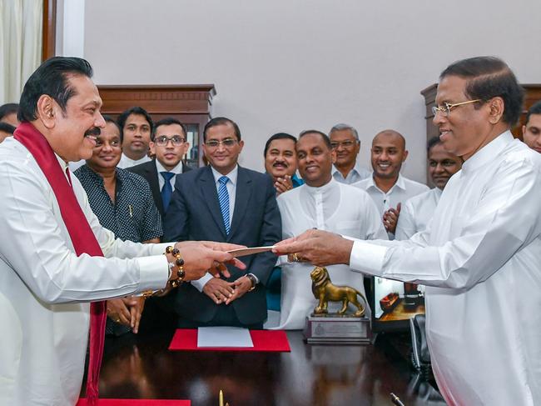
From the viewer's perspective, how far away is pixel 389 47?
6.78 meters

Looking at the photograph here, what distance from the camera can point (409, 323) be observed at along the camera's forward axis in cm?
244

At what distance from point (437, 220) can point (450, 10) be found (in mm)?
5292

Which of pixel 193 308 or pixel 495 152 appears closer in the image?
pixel 495 152

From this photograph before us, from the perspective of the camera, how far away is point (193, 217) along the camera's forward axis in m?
3.38

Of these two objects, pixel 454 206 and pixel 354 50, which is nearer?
pixel 454 206

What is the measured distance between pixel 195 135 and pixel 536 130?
3.38m

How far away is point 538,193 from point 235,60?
5.38 meters

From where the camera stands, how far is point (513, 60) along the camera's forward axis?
6691 millimetres

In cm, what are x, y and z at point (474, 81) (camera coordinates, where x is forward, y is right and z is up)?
(198, 68, 40)

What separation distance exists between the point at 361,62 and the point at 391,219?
124 inches

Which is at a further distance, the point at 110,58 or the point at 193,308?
the point at 110,58

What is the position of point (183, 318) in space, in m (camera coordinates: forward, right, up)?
(3.19, -0.47, -0.62)

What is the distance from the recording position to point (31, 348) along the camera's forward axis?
161 centimetres

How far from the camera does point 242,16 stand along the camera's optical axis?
679cm

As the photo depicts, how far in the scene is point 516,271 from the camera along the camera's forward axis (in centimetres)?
179

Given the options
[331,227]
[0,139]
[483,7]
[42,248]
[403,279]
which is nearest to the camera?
[42,248]

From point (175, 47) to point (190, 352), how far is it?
4973mm

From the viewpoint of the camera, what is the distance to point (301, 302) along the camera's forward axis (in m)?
3.22

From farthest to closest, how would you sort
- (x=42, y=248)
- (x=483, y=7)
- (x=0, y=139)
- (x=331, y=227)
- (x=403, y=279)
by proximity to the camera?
1. (x=483, y=7)
2. (x=331, y=227)
3. (x=0, y=139)
4. (x=403, y=279)
5. (x=42, y=248)

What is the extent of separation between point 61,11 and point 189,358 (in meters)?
4.45

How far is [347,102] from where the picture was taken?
22.2ft

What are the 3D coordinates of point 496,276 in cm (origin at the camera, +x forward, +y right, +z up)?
(180, 68, -22)
